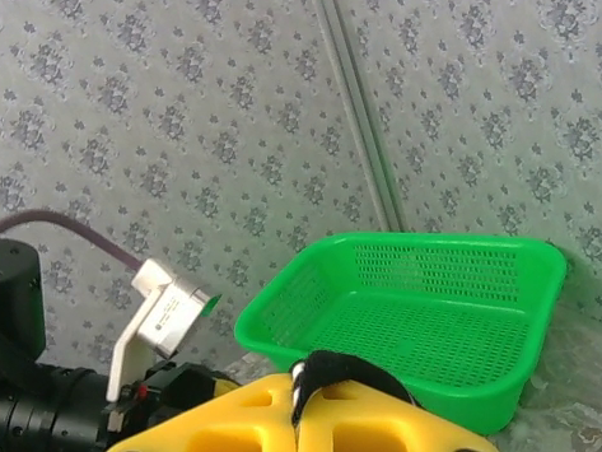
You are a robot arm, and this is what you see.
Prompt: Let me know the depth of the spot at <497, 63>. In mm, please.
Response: 564 mm

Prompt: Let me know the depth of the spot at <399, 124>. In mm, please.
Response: 780 mm

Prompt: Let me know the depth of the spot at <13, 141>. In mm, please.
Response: 611 mm

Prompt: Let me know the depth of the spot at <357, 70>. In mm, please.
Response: 790 mm

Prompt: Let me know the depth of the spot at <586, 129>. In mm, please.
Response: 508 mm

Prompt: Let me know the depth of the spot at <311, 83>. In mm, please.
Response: 784 mm

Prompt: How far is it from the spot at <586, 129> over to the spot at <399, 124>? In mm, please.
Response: 311 mm

